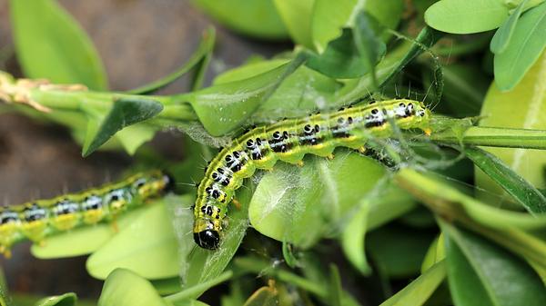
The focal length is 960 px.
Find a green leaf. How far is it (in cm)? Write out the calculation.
Location: (312, 197)
Opposite edges: (252, 222), (381, 166)
Span in the image = √((381 - 252)² + (222 - 166)²) = 141 px
Actual span ≈ 1.7 cm
Distance from the camera = focal length · actual span / span in the image = 960 · 1.7 / 141 = 11.6 cm
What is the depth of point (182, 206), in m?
0.14
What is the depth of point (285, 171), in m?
0.12
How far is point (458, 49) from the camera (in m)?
0.15
